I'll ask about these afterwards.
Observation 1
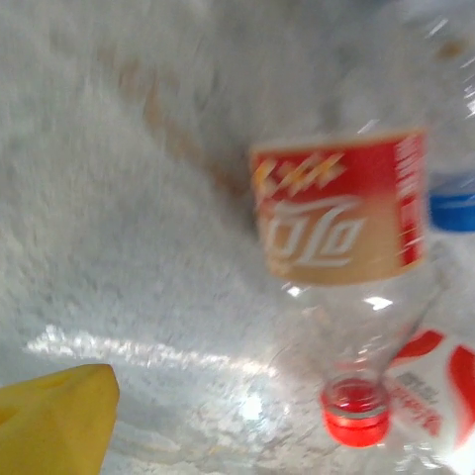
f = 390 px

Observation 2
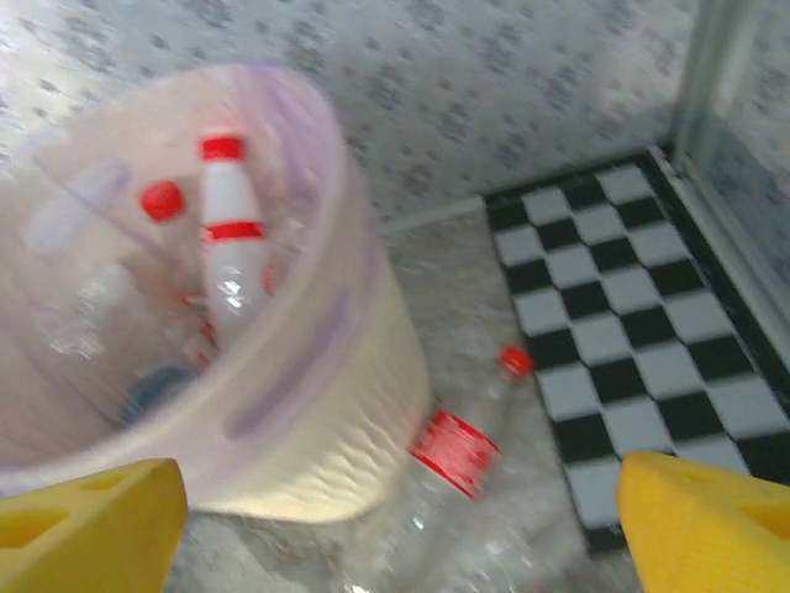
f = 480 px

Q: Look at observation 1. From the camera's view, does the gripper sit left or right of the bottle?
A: left
